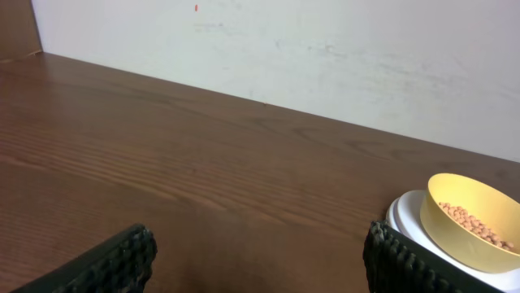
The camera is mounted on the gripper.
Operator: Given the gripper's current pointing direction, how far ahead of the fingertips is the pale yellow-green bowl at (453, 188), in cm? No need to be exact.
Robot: The pale yellow-green bowl at (453, 188): 21 cm.
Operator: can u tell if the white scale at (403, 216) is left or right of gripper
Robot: From what I can see, right.
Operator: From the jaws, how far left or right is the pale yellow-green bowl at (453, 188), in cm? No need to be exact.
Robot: I'd say 25 cm to the right.
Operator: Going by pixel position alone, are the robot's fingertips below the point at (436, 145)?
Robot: Yes.
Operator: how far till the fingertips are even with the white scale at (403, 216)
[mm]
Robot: About 181 mm, forward only.
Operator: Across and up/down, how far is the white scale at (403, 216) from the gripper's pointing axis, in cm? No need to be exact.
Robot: It's 17 cm to the right and 15 cm down.
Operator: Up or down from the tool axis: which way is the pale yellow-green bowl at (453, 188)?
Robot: The gripper should go down.
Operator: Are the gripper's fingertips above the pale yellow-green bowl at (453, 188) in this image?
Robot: No.
